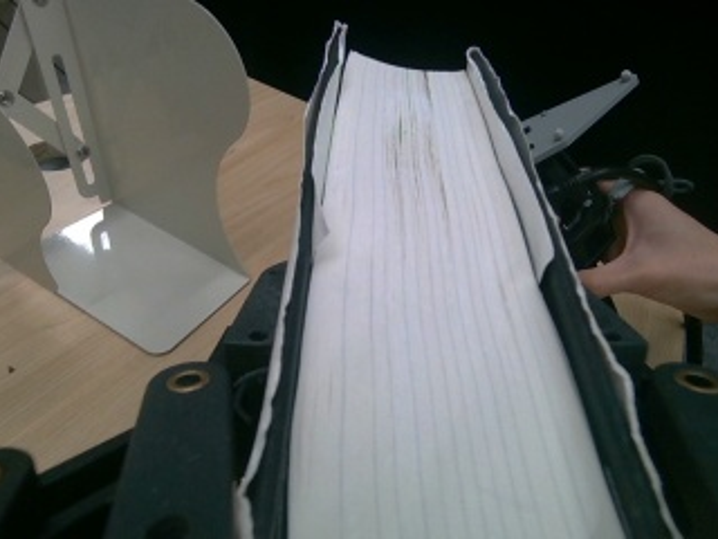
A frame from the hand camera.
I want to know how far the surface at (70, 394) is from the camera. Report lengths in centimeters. 26.0 cm.
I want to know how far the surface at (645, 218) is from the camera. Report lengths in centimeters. 27.5 cm.
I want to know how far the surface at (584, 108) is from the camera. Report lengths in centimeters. 28.9 cm.
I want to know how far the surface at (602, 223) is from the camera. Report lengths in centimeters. 28.4 cm.
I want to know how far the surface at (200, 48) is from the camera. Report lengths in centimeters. 24.4 cm.
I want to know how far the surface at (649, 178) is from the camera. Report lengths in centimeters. 28.0 cm.
